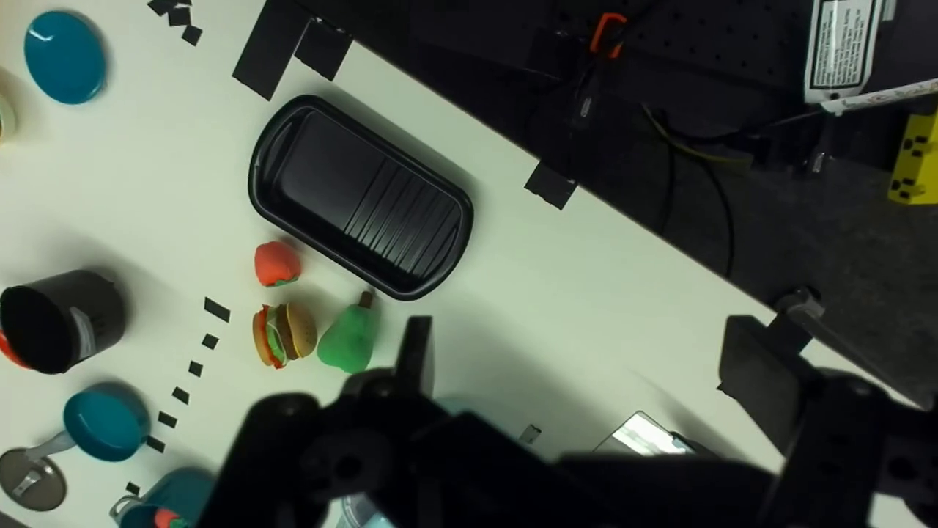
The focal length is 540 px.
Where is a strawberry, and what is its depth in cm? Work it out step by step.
Location: (277, 262)
Edges: (272, 240), (281, 285)
Span in the image = sqrt((281 - 272)**2 + (285 - 240)**2) = 46 px
True span ~ 5.5 cm
Depth = focal length * true span / span in the image = 540 * 5.5 / 46 = 64.6 cm
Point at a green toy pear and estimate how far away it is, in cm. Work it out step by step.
Location: (349, 337)
Edges: (338, 368), (364, 291)
Span in the image = sqrt((364 - 338)**2 + (368 - 291)**2) = 81 px
True span ~ 10.0 cm
Depth = focal length * true span / span in the image = 540 * 10.0 / 81 = 66.7 cm
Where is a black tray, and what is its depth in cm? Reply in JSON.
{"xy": [359, 198], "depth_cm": 64.0}
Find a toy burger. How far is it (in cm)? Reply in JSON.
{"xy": [284, 334], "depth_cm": 64.9}
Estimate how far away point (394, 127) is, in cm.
61.4
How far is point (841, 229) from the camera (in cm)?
135.3
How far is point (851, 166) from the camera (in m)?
1.31
